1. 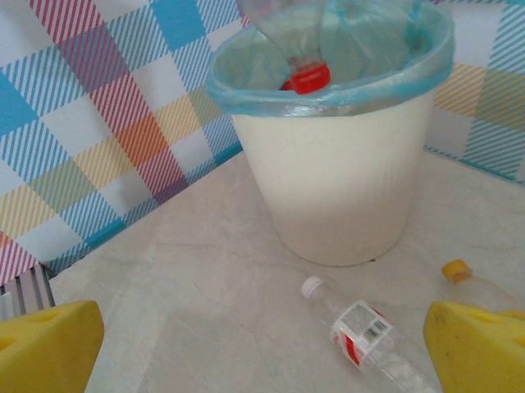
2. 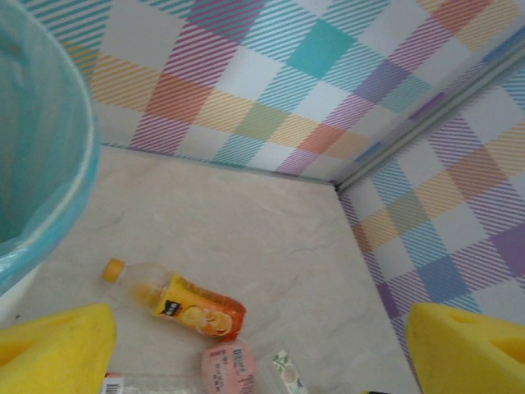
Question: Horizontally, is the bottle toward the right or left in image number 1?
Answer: right

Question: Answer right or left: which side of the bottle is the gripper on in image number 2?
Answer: right

